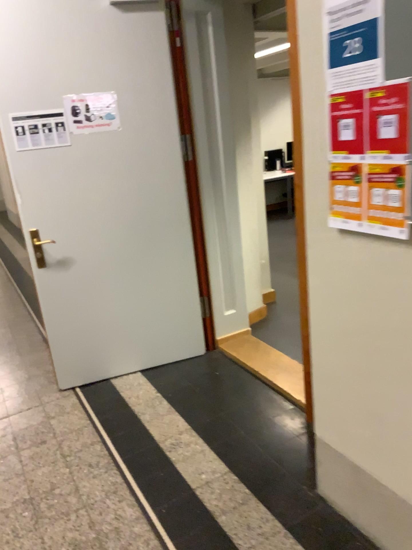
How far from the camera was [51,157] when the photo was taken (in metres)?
2.67

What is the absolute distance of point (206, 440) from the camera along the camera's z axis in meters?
2.38

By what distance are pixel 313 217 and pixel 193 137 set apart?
5.27 feet

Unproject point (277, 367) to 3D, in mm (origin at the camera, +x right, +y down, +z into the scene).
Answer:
(464, 635, 2969)

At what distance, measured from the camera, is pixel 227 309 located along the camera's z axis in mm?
3418

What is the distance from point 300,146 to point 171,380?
6.11 ft

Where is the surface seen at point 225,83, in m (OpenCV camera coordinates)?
(0.13, -1.23, 3.06)

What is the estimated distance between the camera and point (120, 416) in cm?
266

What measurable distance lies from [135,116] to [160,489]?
2.04 metres

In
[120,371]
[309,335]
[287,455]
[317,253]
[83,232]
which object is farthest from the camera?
[120,371]

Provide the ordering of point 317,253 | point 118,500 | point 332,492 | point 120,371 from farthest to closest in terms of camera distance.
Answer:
point 120,371, point 118,500, point 332,492, point 317,253

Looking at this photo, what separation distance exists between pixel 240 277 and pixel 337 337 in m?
1.88

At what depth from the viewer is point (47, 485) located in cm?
219

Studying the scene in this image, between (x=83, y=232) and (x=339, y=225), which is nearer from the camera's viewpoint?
(x=339, y=225)

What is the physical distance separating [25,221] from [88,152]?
55cm

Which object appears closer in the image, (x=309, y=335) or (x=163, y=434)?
(x=309, y=335)

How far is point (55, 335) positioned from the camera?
2.92m

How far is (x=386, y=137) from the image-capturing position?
122 cm

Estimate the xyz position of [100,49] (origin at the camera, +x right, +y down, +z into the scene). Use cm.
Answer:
(-59, -124, 261)

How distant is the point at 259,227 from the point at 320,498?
7.52 feet

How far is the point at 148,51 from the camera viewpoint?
2.68 meters

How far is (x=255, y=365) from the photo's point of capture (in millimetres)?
3018

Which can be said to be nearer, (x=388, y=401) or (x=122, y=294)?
(x=388, y=401)
